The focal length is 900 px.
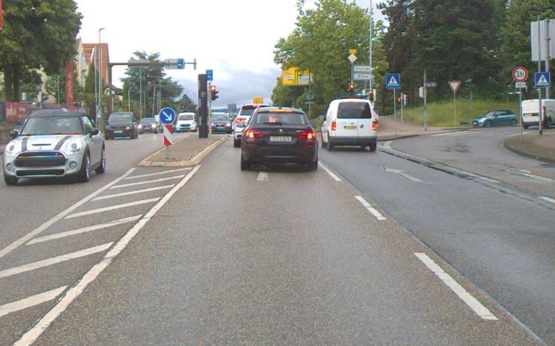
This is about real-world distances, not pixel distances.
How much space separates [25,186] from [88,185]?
147 cm

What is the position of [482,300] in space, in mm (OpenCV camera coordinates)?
(1625, 959, 7187)

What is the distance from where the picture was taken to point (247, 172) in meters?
20.9

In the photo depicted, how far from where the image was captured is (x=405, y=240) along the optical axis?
1042 cm

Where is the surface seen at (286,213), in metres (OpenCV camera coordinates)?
(0.13, 0.55, 12.96)

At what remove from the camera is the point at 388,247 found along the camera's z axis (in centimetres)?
985

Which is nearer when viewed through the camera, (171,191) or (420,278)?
(420,278)

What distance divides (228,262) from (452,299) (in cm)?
249

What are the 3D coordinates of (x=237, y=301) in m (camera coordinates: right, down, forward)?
(-0.32, 0.96, 7.12)

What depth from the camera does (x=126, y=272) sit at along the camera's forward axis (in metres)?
8.39

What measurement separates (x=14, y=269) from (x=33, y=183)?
11.3 meters

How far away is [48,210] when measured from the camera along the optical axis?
45.1ft

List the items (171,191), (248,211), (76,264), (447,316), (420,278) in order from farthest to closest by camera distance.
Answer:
(171,191)
(248,211)
(76,264)
(420,278)
(447,316)

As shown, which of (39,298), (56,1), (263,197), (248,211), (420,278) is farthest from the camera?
(56,1)

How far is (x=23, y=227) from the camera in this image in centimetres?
1173

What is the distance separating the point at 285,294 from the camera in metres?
7.46

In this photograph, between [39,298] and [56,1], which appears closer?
[39,298]

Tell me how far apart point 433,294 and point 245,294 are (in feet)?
5.08

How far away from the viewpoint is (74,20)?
6887 cm

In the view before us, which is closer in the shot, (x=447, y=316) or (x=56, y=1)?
(x=447, y=316)

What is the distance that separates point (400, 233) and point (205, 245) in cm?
246

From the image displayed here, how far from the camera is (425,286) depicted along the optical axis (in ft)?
25.4

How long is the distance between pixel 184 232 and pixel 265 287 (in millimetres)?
3444
